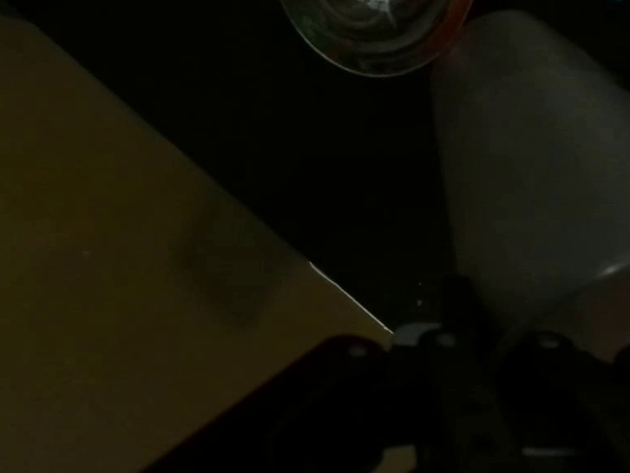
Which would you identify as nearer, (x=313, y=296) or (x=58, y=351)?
(x=58, y=351)

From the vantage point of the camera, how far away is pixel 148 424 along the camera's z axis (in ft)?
1.287

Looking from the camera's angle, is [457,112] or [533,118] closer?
[533,118]

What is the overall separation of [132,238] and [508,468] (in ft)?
1.404

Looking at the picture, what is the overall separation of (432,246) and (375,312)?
0.094 metres

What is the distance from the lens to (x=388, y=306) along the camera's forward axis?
0.503 metres

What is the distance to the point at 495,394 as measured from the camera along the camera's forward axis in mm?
99

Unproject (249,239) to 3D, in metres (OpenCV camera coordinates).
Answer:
(-0.054, 0.003, 0.515)

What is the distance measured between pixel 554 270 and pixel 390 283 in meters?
0.366

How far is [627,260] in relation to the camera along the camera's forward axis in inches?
4.48

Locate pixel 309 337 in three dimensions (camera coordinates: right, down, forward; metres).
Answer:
(-0.004, 0.082, 0.486)

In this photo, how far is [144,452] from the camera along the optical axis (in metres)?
0.381

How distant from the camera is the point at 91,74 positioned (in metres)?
0.549

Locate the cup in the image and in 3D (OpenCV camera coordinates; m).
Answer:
(556,155), at (0.062, -0.021, 0.151)

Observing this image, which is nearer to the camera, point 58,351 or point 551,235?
point 551,235

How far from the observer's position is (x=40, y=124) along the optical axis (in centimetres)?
50.2

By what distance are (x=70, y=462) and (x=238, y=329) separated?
14.7 cm

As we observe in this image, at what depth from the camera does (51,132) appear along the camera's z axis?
0.501 m
